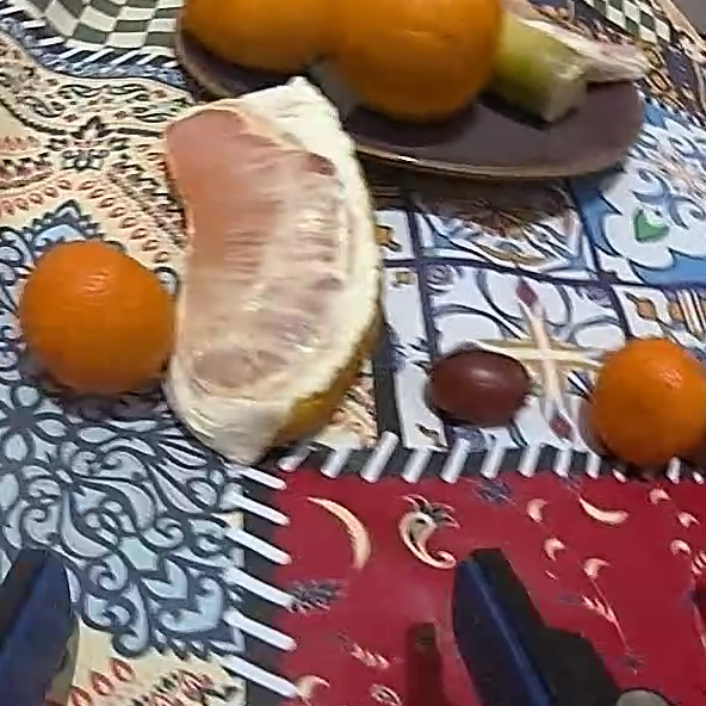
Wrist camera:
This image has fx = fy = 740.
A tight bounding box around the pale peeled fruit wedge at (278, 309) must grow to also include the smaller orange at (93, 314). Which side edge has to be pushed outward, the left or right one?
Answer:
left
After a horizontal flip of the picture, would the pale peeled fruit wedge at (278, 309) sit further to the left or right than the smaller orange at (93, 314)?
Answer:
left
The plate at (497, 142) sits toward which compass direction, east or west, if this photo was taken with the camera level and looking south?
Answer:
west
